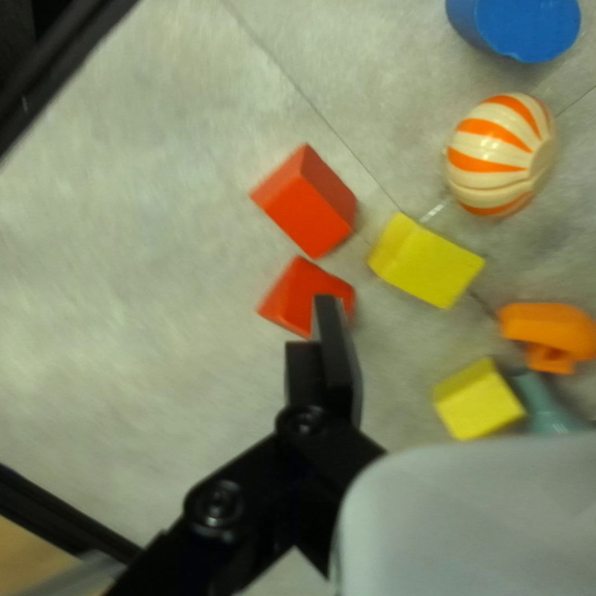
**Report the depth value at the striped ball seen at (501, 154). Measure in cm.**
25.0cm or so.

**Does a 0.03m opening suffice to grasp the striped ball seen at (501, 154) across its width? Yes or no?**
No.

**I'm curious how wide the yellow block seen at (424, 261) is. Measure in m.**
Around 0.032m across.

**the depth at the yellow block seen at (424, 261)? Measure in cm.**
Somewhere near 28.9cm.

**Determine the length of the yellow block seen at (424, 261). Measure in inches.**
Looks like 2.0in.

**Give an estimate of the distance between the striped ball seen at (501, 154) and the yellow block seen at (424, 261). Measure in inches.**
Best guess: 2.4in.

